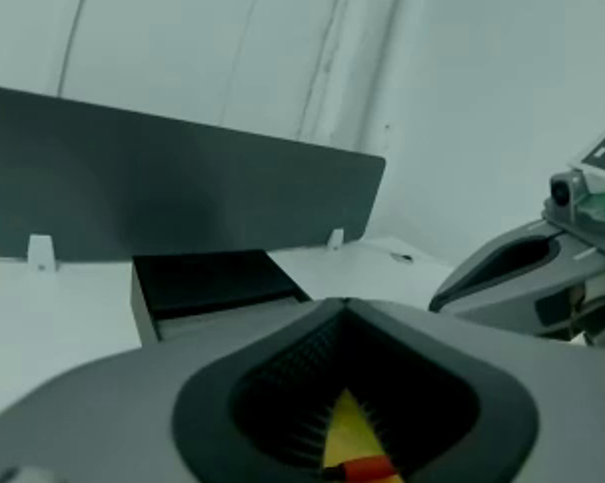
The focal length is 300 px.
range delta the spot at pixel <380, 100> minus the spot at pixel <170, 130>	31.0 centimetres
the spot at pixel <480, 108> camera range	69.9 centimetres
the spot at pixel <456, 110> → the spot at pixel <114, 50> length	85.8 centimetres
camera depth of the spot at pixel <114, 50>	40.2 centimetres
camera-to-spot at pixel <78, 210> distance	39.9 centimetres
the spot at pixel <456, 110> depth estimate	74.9 centimetres
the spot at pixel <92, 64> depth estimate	39.6 centimetres
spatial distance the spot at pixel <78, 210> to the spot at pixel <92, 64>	24.0 centimetres
